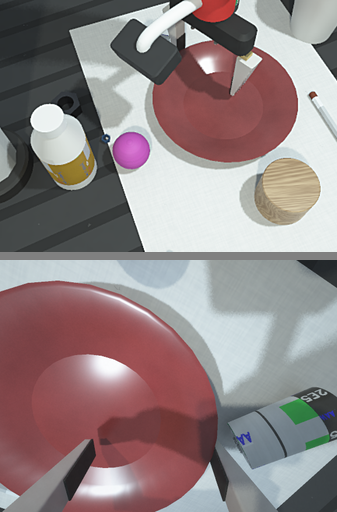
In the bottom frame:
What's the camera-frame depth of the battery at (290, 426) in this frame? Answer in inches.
That's 3.7 in.
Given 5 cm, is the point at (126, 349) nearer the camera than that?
No.
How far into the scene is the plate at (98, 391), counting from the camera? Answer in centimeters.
Its depth is about 11.4 cm.
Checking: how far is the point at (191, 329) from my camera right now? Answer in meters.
About 0.103 m from the camera.
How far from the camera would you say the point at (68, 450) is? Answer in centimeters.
13.3 cm, roughly.
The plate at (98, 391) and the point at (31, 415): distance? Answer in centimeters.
I get 5.9 cm.
